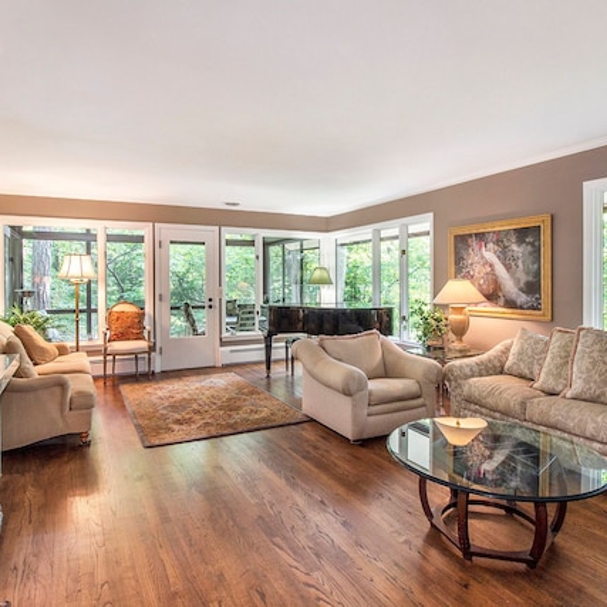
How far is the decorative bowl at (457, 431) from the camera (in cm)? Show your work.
Edges: (434, 423), (487, 425)
Real size ≈ 32.3 cm
Apparent size = √((487 − 434)² + (425 − 423)²) = 53 px
Focal length ≈ 460 px
Depth = focal length × real size / apparent size = 460 × 32.3 / 53 = 280.3 cm
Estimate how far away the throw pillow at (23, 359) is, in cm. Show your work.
Edges: (10, 335), (30, 378)
Real size ≈ 39.1 cm
Apparent size = √((30 − 10)² + (378 − 335)²) = 47 px
Depth = focal length × real size / apparent size = 460 × 39.1 / 47 = 382.7 cm
